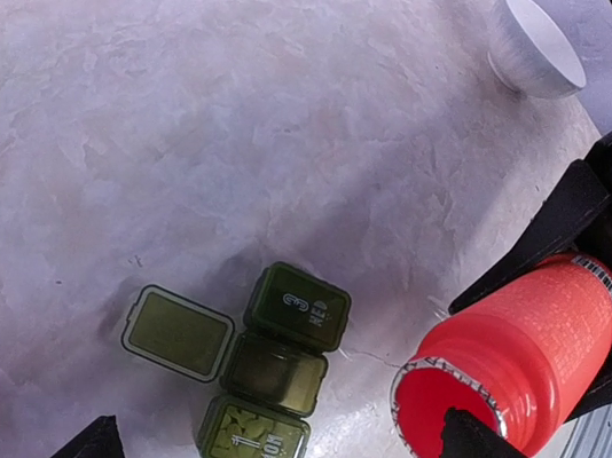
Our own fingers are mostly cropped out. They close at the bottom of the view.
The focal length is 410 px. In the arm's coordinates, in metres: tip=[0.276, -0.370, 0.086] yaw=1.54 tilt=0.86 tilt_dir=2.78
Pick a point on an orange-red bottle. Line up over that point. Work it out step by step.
Orange-red bottle: pixel (514, 361)
Spot straight below the gripper: (231, 419)
Gap right in the picture ≈ 0.052 m
Gap up in the picture ≈ 0.015 m
Picture right, in the arm's axes = (cos(yaw), sin(yaw)) = (cos(1.54), sin(1.54)) = (0.031, 1.000)
Picture up, in the arm's axes = (-sin(yaw), cos(yaw)) = (-1.000, 0.031)
Move = gap right · picture right + gap up · picture up = 0.052 · (0.031, 1.000) + 0.015 · (-1.000, 0.031) = (-0.013, 0.052) m
New position = tip + move = (0.276, -0.370) + (-0.013, 0.052) = (0.263, -0.318) m
Distance to move = √((-0.013)² + 0.052²) = 0.054 m
Already lined up (within 0.02 m)? 0.054 ≥ 0.02, so no
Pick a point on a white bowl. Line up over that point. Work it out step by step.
White bowl: pixel (532, 55)
Spot straight below the gripper: (231, 419)
Gap right in the picture ≈ 0.239 m
Gap up in the picture ≈ 0.249 m
Picture right, in the arm's axes = (cos(yaw), sin(yaw)) = (cos(1.54), sin(1.54)) = (0.031, 1.000)
Picture up, in the arm's axes = (-sin(yaw), cos(yaw)) = (-1.000, 0.031)
Move = gap right · picture right + gap up · picture up = 0.239 · (0.031, 1.000) + 0.249 · (-1.000, 0.031) = (-0.242, 0.247) m
New position = tip + move = (0.276, -0.370) + (-0.242, 0.247) = (0.034, -0.123) m
Distance to move = √((-0.242)² + 0.247²) = 0.346 m
Already lined up (within 0.02 m)? 0.346 ≥ 0.02, so no
